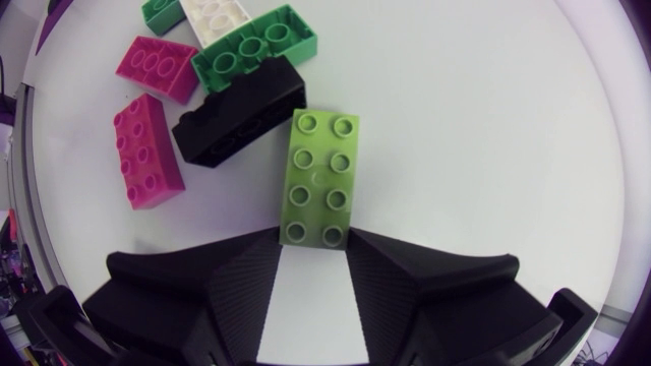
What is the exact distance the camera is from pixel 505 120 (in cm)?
12.7

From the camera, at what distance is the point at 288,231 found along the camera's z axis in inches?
3.94

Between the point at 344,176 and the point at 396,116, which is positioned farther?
the point at 396,116

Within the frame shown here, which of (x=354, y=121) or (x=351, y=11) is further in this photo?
(x=351, y=11)

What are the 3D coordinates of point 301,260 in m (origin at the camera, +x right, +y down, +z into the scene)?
(-0.008, 0.048, 0.118)

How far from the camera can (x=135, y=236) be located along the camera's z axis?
11.6cm

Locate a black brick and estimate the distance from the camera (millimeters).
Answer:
(239, 125), 95 millimeters

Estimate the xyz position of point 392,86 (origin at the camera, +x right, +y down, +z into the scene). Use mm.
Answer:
(45, -50, 126)

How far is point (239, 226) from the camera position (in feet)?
0.39

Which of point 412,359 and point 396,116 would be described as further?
point 396,116

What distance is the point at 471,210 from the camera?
0.12m

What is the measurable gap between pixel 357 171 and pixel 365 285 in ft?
0.21

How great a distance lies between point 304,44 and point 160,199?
0.12 m

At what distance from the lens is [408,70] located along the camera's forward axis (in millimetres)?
127

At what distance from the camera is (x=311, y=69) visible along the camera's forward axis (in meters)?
0.13

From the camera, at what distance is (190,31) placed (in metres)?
0.13

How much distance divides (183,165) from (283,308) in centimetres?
10.2

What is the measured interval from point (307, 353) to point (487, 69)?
0.783 ft
